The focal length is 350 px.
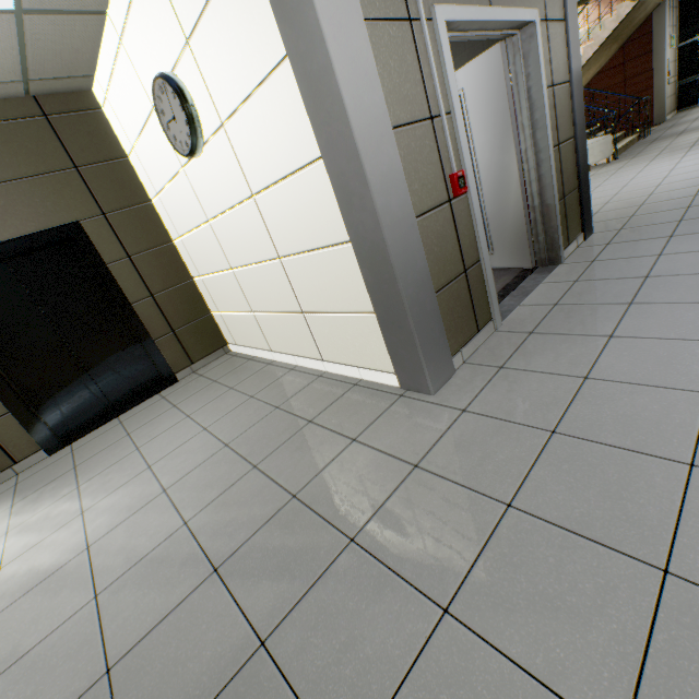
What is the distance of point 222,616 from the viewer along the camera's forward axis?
1.49m

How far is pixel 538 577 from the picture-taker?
1215mm

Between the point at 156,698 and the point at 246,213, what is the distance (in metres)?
2.92

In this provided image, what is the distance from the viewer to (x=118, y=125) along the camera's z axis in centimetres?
381

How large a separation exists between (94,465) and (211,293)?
2.25 m

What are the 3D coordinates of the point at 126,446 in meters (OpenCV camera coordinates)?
(-2.15, 0.93, 3.37)

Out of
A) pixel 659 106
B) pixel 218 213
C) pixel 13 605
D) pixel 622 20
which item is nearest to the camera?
pixel 13 605

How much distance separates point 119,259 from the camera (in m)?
4.10

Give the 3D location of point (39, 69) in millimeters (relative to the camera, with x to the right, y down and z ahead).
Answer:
(-2810, -2542, 3172)

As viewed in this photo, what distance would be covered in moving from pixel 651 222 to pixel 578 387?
126 inches

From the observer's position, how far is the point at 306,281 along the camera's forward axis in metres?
2.80

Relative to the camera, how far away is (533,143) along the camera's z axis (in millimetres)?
3305

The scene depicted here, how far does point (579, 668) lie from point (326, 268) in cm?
230

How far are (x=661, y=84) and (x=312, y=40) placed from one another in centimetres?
1548

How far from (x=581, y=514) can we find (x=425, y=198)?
6.07 ft

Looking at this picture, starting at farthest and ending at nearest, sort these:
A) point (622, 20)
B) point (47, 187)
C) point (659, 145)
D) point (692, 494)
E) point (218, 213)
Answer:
1. point (622, 20)
2. point (659, 145)
3. point (47, 187)
4. point (218, 213)
5. point (692, 494)

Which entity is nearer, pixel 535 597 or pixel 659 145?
pixel 535 597

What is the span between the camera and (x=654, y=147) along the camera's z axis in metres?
7.86

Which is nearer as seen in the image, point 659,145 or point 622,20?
point 659,145

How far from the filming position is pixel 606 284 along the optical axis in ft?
9.63

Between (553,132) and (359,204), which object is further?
(553,132)

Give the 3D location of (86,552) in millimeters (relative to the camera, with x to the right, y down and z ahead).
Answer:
(-1629, 1257, 2168)

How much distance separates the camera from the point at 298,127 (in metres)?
2.04
